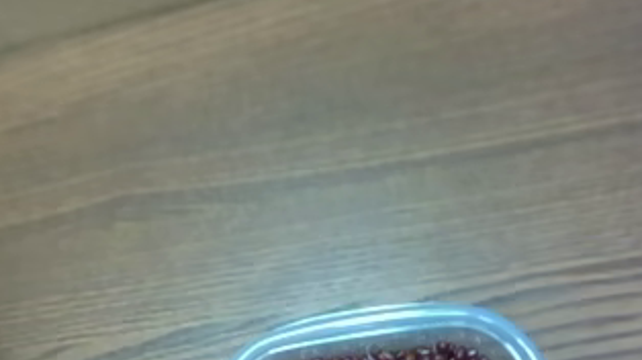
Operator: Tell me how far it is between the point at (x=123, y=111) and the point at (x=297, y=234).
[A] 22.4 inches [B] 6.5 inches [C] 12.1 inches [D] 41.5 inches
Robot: B
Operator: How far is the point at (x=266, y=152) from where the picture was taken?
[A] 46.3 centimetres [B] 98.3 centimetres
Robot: A
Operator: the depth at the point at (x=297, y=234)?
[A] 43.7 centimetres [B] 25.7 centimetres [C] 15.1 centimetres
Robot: A
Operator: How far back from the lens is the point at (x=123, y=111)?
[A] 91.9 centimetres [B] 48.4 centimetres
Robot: B
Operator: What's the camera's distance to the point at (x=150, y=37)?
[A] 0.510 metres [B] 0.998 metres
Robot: A
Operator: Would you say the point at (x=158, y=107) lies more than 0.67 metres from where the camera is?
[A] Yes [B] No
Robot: B
